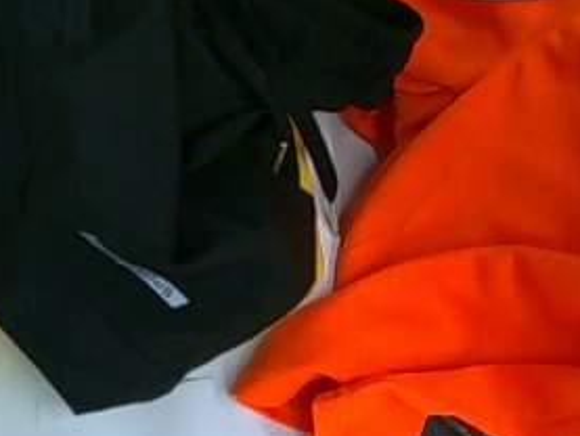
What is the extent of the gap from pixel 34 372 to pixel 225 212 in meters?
0.142

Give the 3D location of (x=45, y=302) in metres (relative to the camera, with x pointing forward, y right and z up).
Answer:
(0.351, -0.109, -0.037)

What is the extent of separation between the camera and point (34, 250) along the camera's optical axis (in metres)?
0.343

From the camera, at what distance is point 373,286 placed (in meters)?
0.421

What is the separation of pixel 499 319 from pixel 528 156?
0.264 feet

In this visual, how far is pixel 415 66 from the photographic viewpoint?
18.19 inches

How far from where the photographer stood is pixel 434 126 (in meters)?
0.442

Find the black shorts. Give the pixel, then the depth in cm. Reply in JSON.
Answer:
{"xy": [124, 227], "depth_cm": 34.0}

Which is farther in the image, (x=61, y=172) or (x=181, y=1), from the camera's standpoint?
(x=181, y=1)

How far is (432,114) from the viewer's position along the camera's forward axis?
0.458m

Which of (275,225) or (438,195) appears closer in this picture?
(275,225)

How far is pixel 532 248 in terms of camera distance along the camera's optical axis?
0.394 m

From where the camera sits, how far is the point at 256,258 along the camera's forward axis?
0.355 metres

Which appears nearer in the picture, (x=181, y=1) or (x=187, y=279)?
(x=187, y=279)

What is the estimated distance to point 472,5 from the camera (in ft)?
1.493

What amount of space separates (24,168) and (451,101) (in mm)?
225

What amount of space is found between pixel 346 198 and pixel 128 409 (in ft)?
0.575

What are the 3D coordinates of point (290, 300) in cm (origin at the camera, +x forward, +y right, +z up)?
(39.1, -0.1, -3.9)
